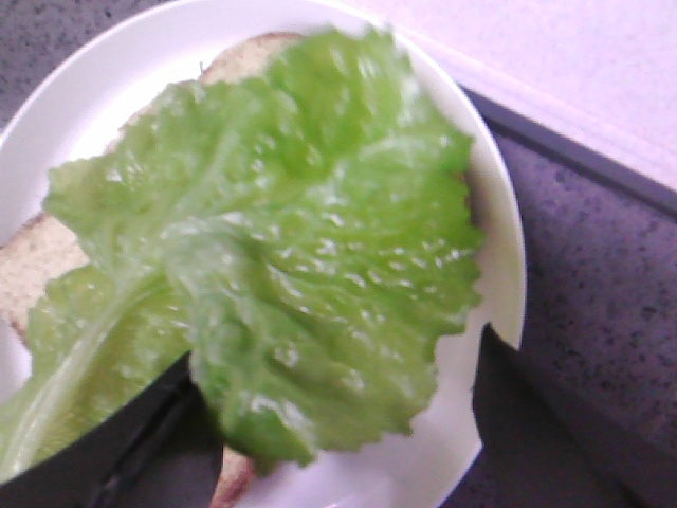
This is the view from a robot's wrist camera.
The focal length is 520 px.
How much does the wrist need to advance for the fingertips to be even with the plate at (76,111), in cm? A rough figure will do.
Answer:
9 centimetres
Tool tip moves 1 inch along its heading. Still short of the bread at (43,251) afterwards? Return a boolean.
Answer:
true
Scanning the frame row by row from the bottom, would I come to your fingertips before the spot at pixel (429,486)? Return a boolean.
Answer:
false
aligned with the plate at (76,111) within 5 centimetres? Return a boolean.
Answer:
false
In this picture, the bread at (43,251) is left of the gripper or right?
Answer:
left
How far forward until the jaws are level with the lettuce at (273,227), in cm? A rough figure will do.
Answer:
1 centimetre
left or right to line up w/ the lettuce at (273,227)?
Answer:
left
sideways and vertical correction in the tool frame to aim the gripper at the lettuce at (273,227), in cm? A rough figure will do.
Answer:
2 centimetres to the left, 3 centimetres up
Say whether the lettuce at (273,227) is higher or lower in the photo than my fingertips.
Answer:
higher
